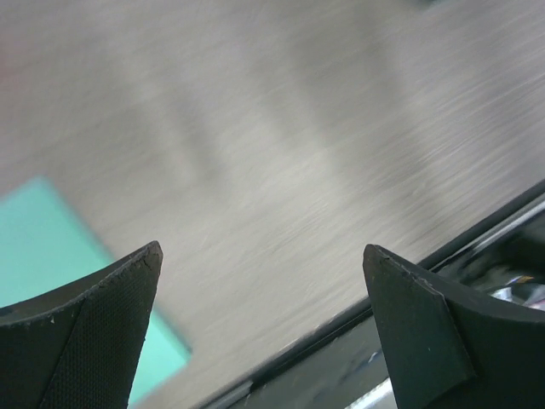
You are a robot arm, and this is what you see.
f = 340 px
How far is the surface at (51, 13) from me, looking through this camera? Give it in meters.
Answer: Somewhere near 0.289 meters.
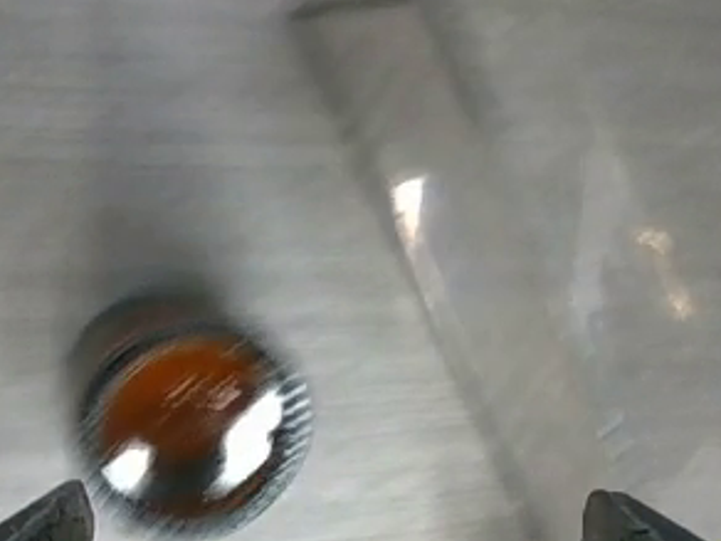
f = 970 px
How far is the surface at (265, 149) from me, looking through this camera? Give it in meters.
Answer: Somewhere near 0.212 meters.
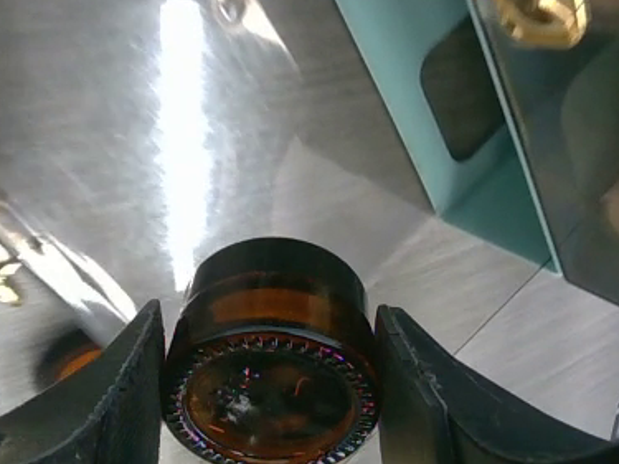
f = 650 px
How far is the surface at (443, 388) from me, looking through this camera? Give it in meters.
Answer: Somewhere near 0.094 meters.
